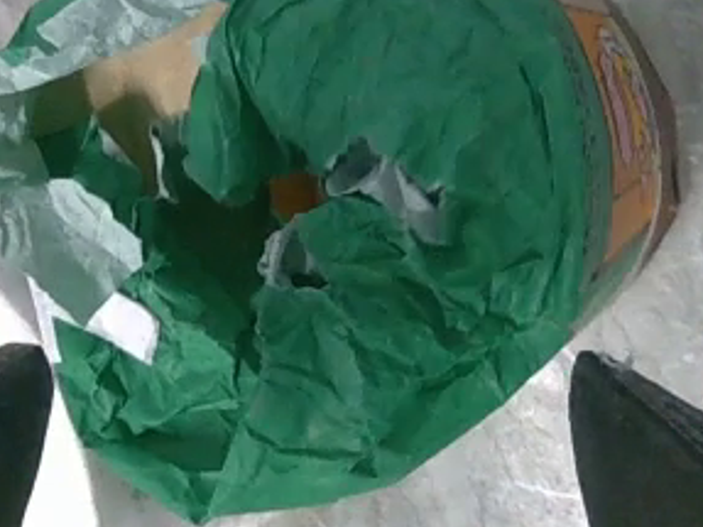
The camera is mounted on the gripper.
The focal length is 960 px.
The spot at pixel (412,57) to the spot at pixel (598,145), how far (millimeters)? Leave out the unit. -> 43
I want the one farther from the camera, the spot at pixel (69,481) or the spot at pixel (412,57). -> spot at pixel (69,481)
Quick one: depth of the spot at pixel (679,312) (millimeters)? Leave out the unit. -> 248
